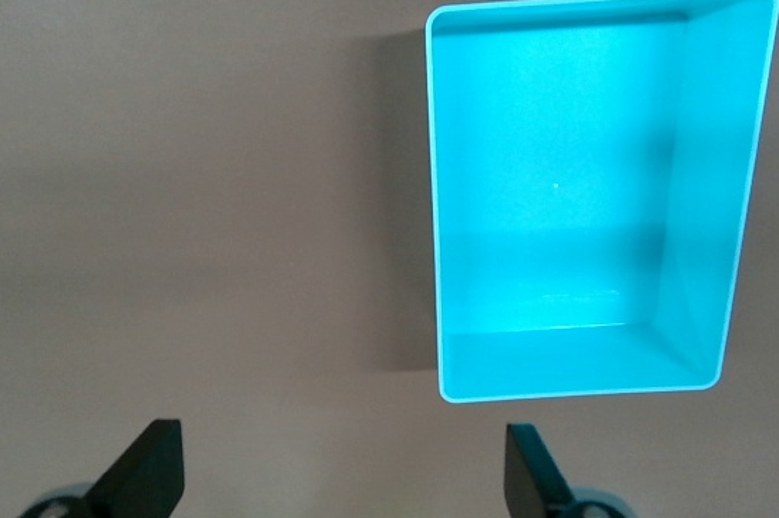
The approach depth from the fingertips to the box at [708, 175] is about 11.5 in.
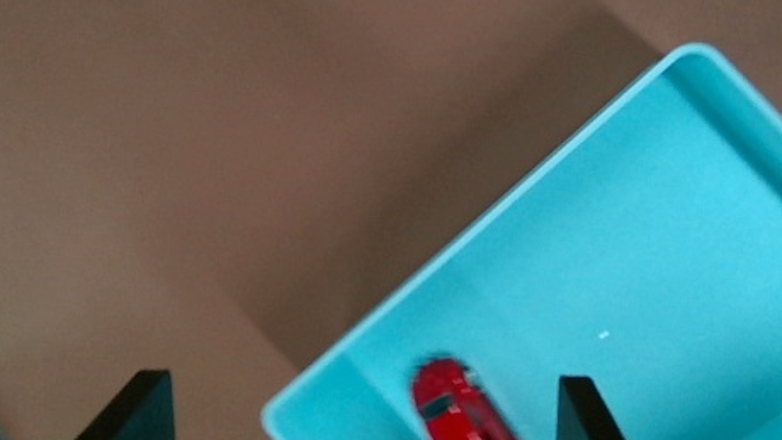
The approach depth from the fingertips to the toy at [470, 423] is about 8.5 in.
